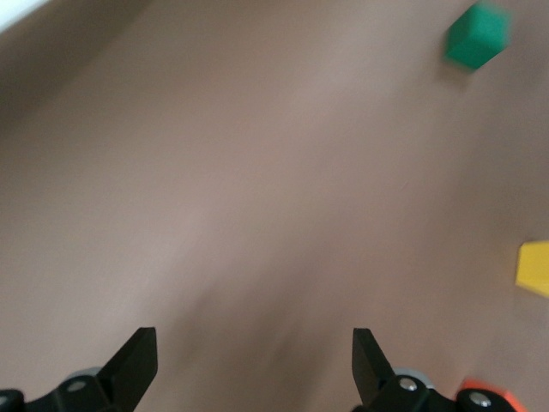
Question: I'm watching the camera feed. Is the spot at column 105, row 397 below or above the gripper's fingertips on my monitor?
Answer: The spot at column 105, row 397 appears below the gripper's fingertips in the 2D image.

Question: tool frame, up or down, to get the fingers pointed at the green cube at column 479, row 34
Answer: The gripper should go up.

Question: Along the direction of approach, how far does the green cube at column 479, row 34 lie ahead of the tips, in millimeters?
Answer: That'd be 258 mm.

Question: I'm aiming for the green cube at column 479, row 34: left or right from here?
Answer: From what I can see, right.

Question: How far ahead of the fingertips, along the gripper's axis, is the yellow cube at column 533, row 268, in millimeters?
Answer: Roughly 217 mm.

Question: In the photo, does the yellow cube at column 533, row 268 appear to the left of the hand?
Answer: no

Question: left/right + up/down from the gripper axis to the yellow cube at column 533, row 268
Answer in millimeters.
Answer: Go 307 mm right and 25 mm down.

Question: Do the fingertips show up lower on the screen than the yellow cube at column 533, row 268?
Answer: Yes.

